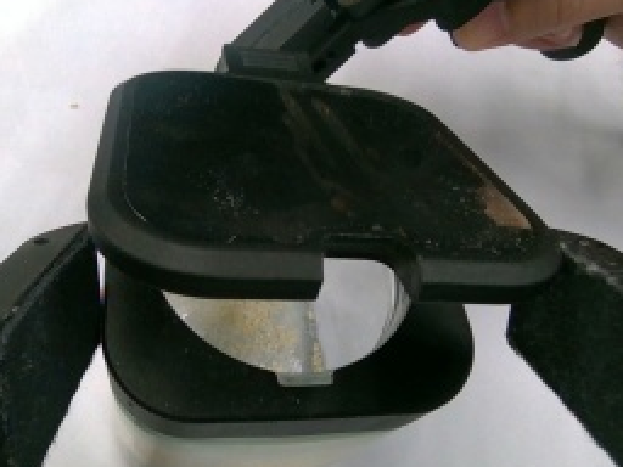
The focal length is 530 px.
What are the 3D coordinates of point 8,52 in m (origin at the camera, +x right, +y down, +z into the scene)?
(-0.136, -0.082, 0.224)

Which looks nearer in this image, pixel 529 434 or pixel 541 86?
pixel 529 434

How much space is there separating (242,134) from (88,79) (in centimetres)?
17.4

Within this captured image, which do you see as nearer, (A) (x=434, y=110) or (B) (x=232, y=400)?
(B) (x=232, y=400)

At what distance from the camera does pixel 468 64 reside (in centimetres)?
30.5

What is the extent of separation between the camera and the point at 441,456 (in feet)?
0.60

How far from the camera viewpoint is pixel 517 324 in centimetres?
10.3

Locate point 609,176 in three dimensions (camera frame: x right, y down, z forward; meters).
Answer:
(0.149, -0.029, 0.284)

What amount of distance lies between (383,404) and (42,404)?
58 mm

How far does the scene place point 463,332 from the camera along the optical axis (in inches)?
3.90

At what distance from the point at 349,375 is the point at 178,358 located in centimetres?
3.2

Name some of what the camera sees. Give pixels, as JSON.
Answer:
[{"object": "clear square container", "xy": [271, 434]}]

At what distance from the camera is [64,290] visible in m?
0.08

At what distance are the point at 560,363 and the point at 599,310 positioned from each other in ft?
0.04

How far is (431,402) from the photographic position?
0.10 meters

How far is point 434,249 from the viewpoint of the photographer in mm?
76

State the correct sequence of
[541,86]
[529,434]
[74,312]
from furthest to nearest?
1. [541,86]
2. [529,434]
3. [74,312]

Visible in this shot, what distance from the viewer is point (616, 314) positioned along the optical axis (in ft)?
0.27
